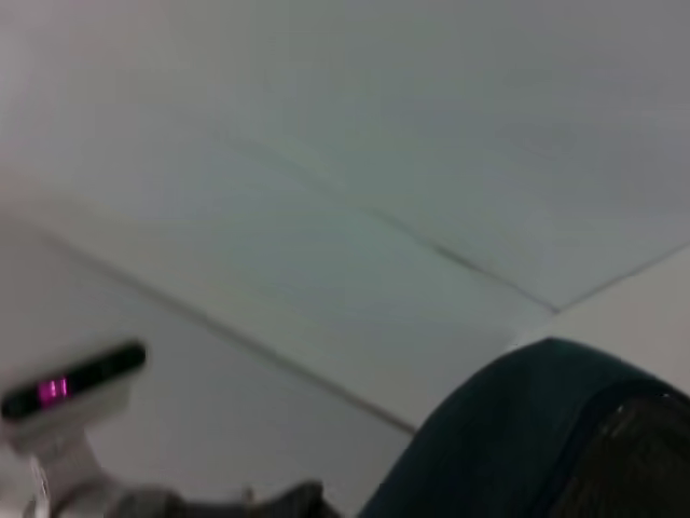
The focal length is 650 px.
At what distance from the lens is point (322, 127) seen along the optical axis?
0.587 meters

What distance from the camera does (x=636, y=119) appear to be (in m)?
0.433

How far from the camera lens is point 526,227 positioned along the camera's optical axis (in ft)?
1.949

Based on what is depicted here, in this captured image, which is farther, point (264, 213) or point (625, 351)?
point (264, 213)

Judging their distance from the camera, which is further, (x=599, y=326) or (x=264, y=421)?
(x=264, y=421)

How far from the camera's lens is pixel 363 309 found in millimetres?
948

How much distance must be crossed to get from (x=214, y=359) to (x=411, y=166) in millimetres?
797

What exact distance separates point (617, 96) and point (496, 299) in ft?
1.165

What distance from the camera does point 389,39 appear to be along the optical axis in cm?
45.7

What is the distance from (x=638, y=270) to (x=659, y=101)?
23.1cm

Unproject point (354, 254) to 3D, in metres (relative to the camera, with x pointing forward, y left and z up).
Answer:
(0.798, -0.002, 0.009)

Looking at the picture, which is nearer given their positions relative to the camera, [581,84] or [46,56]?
[581,84]

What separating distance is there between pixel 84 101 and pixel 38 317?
0.637 metres

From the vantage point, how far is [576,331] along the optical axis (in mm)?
696

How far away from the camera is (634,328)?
590 millimetres

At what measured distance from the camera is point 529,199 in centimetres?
55.3

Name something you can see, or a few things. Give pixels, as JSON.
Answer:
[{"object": "bag", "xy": [538, 431]}]

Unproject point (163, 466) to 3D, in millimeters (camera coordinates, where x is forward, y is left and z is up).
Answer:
(1242, 356, -387)
